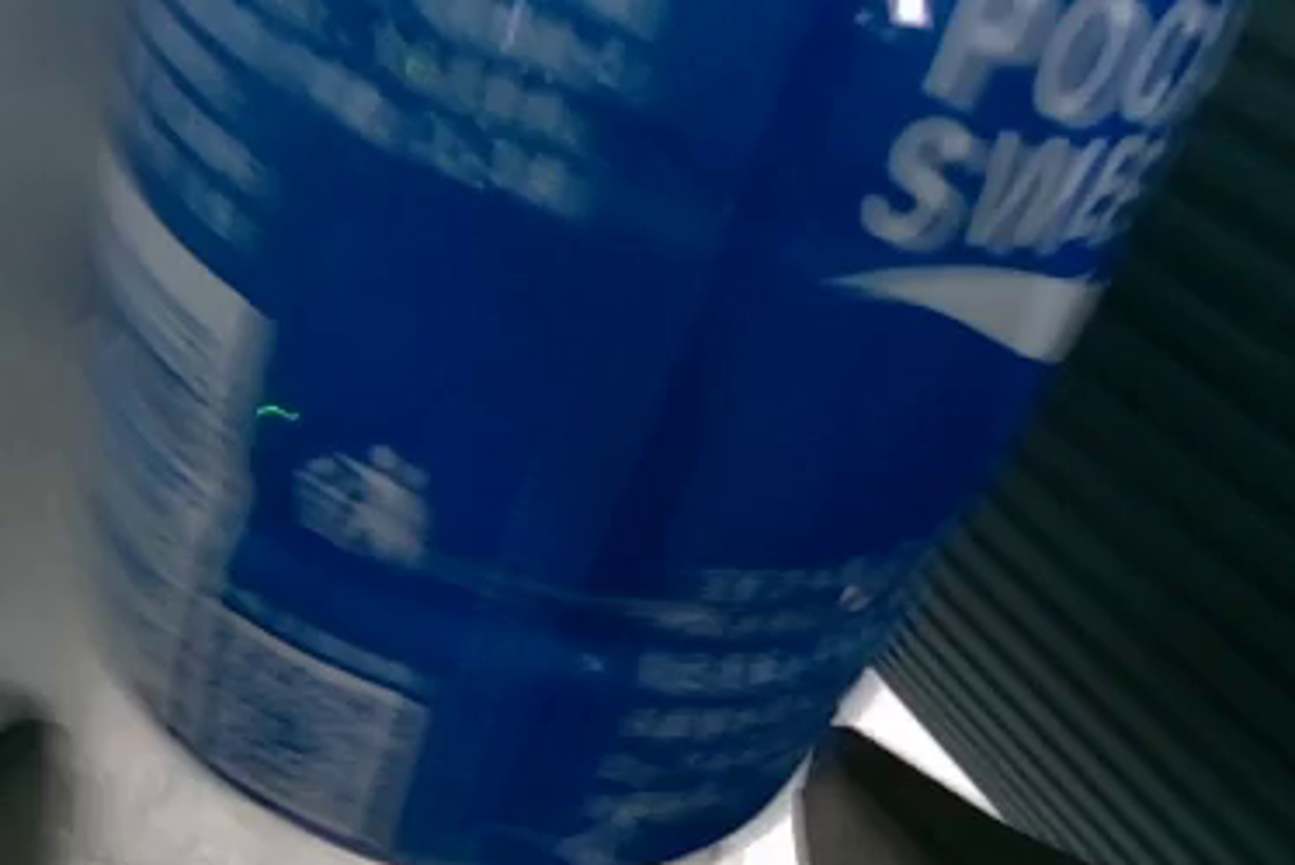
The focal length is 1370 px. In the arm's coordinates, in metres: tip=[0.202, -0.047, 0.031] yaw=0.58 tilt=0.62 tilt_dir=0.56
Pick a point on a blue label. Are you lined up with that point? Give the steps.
Blue label: at (456, 481)
Spot straight below the gripper: (314, 610)
Offset right in the image: about -0.011 m, after correcting for the viewing angle (in raw pixels, the point is right of the landing spot)
Offset up in the image: about 0.071 m
Image right, in the arm's axes = (cos(yaw), sin(yaw)) = (cos(0.58), sin(0.58)) = (0.836, 0.548)
Image up, in the arm's axes = (-sin(yaw), cos(yaw)) = (-0.548, 0.836)
Move = offset right * image right + offset up * image up = -0.011 * (0.836, 0.548) + 0.071 * (-0.548, 0.836) = (-0.048, 0.053) m
Target = tip + move = (0.202, -0.047) + (-0.048, 0.053) = (0.154, 0.006) m
Length of the move = sqrt((-0.048)^2 + 0.053^2) = 0.072 m
Lined up (within 0.02 m)? 0.072 >= 0.02, so no
